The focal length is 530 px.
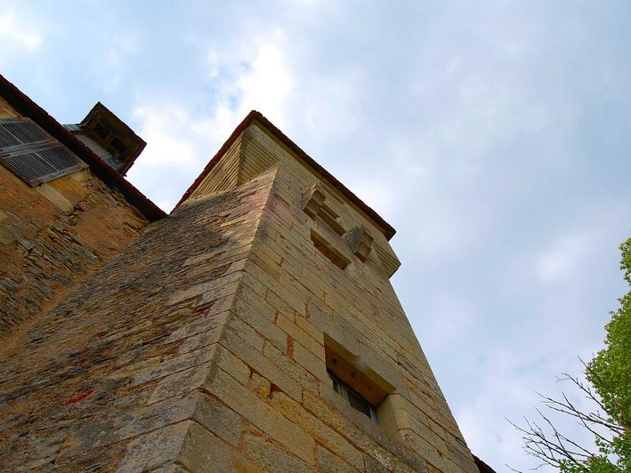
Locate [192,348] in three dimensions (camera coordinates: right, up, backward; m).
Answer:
(-0.57, -0.52, -2.49)

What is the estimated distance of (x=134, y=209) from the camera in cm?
701

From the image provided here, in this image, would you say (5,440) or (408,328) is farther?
(408,328)

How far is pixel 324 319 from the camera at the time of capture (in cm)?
369

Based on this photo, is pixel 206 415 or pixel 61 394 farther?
pixel 61 394

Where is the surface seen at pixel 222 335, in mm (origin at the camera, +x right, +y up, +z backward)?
(-438, -464, -2493)

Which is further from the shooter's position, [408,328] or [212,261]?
[408,328]

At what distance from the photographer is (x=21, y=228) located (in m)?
4.91

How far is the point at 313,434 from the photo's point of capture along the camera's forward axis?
96.1 inches

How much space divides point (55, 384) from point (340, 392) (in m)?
1.71

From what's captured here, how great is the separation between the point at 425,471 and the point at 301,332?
3.51 ft

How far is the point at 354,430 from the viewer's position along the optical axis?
2.76 m

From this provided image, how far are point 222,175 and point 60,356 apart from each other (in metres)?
5.35

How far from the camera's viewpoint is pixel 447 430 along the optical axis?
392cm

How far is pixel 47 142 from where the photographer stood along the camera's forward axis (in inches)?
265

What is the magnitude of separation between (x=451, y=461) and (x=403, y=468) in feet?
2.51

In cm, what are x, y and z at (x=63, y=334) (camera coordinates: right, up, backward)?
(-175, -68, -369)

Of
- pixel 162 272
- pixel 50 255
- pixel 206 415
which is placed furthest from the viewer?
pixel 50 255

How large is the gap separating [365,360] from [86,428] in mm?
2037

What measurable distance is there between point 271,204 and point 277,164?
9.44ft

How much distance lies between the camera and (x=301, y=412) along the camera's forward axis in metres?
2.51

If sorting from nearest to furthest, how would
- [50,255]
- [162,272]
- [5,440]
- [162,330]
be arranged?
1. [5,440]
2. [162,330]
3. [162,272]
4. [50,255]

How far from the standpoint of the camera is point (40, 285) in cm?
457
